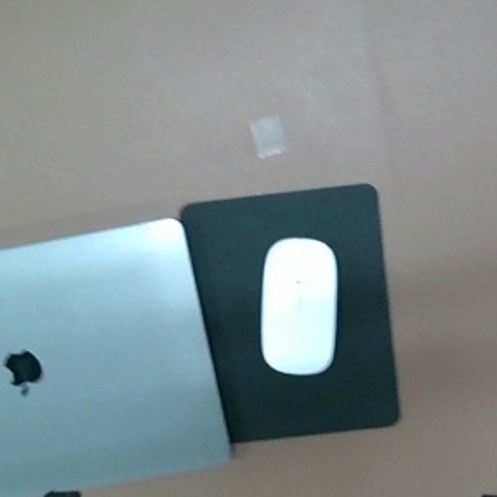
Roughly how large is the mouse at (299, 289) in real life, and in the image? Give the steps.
Physical size ≈ 11.3 cm
Edges: (299, 238), (299, 374)
Size in the image = 374 − 238 = 136 px
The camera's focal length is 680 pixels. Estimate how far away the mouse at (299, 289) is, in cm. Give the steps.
Depth = focal length × physical size ÷ size in the image = 680 × 11.3 ÷ 136 = 56.5 cm
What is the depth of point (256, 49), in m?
0.53
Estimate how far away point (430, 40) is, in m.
0.53
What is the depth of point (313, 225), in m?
0.55
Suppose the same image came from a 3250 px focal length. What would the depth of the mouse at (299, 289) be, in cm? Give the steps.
Depth = focal length × physical size ÷ size in the image = 3250 × 11.3 ÷ 136 = 270.0 cm
